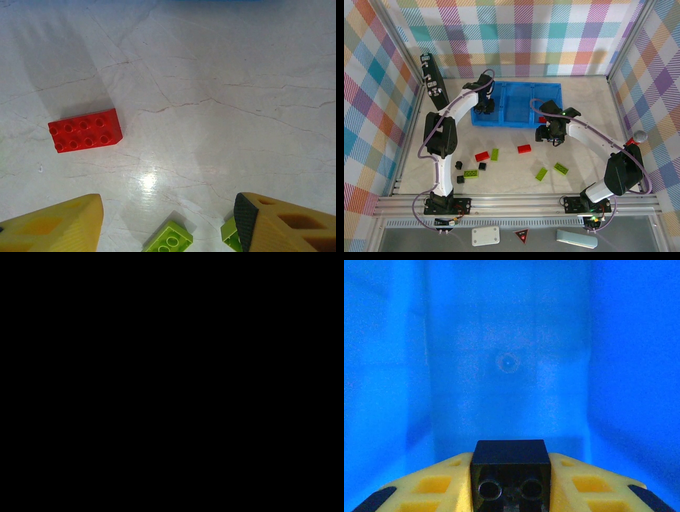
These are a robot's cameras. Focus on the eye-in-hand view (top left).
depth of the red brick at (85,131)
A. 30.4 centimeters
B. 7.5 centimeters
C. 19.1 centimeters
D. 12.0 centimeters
C. 19.1 centimeters
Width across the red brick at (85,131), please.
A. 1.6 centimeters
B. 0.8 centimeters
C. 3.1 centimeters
C. 3.1 centimeters
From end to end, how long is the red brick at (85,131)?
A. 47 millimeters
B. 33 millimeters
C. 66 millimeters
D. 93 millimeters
C. 66 millimeters
